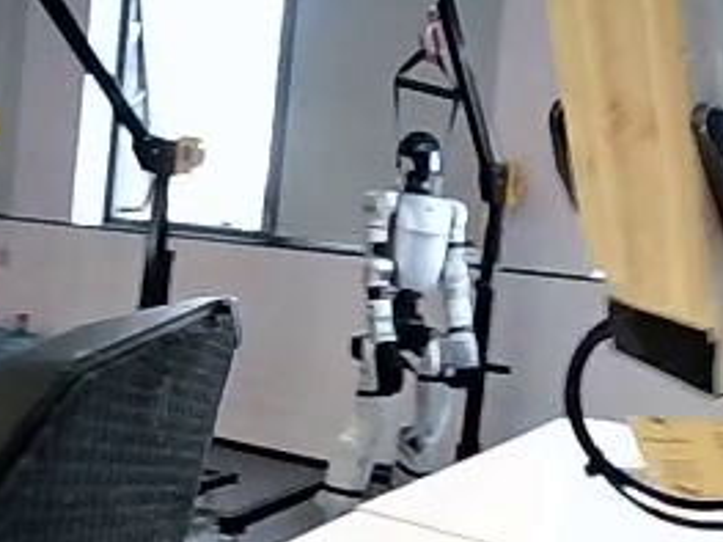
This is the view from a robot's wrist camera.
1. Tell me: pixel (677, 105) or pixel (441, 515), which is nearer the camera?
pixel (677, 105)
2. Pixel (42, 436) or pixel (180, 463): which one is nearer the camera?
pixel (42, 436)
3. Find the distance between pixel (677, 105) and pixel (9, 378). Use mm. Just the number.
162
